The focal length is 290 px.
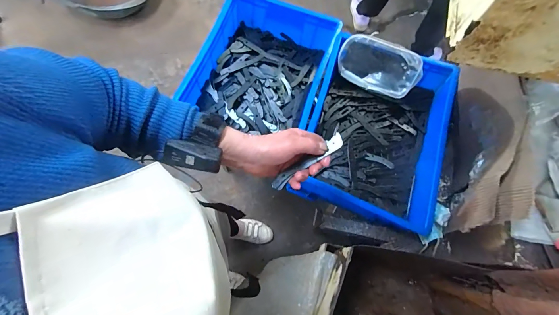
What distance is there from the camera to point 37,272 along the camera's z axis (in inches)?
6.58

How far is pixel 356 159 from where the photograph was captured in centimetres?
69.6

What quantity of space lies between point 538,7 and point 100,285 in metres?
0.450

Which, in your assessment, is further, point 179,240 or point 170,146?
point 170,146

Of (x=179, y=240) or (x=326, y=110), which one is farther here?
(x=326, y=110)

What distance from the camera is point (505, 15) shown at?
0.986 feet

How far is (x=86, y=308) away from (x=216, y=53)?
0.648 metres

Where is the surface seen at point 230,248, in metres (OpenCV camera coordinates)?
(-0.221, 0.410, 1.299)

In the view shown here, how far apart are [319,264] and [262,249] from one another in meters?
0.769

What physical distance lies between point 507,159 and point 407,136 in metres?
0.295

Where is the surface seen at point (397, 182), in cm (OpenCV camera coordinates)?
(27.8, 5.9, 68.2)

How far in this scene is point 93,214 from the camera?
0.656 feet

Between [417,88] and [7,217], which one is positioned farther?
[417,88]

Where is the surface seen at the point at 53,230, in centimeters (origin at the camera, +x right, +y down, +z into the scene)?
(-13.9, 4.5, 17.7)

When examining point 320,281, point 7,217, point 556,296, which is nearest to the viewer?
point 7,217

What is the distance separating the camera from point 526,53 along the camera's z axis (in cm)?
33.9

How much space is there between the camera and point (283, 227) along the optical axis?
1.313m

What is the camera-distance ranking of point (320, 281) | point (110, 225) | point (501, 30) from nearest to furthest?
point (110, 225), point (501, 30), point (320, 281)

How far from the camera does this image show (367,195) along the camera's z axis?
2.202ft

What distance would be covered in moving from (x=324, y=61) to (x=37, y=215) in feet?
2.181

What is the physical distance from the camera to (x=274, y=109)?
28.80 inches

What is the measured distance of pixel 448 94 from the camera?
68.0 centimetres

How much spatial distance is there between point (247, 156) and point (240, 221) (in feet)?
3.039
